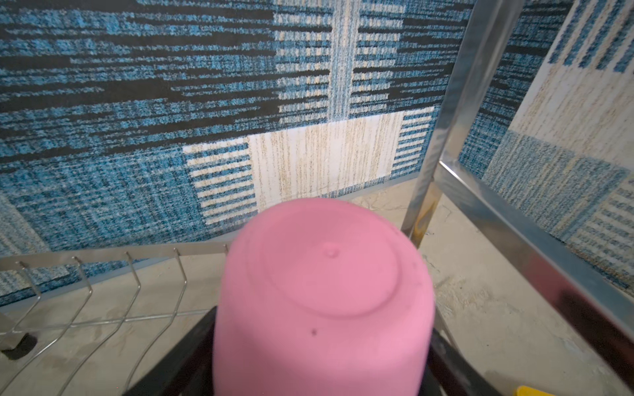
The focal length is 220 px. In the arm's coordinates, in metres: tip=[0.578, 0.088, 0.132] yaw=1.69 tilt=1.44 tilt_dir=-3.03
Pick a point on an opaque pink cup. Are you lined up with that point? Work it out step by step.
Opaque pink cup: pixel (322, 291)
Going straight down, the gripper lands at: (311, 322)
Offset right in the picture ~ 0.002 m
Offset up in the picture ~ -0.015 m (as if seen from straight overhead; perspective puts the point's pixel above the landing spot)
Picture right, in the arm's axes = (cos(yaw), sin(yaw)) = (cos(1.69), sin(1.69)) = (-0.119, 0.993)
Picture up, in the arm's axes = (-sin(yaw), cos(yaw)) = (-0.993, -0.119)
Move = offset right * picture right + offset up * picture up = 0.002 * (-0.119, 0.993) + (-0.015) * (-0.993, -0.119) = (0.015, 0.004) m
Goal = tip + move = (0.578, 0.088) + (0.015, 0.004) = (0.593, 0.092) m
Distance to move = sqrt(0.015**2 + 0.004**2) = 0.016 m
Lined up (within 0.02 m)? 0.016 < 0.02, so yes
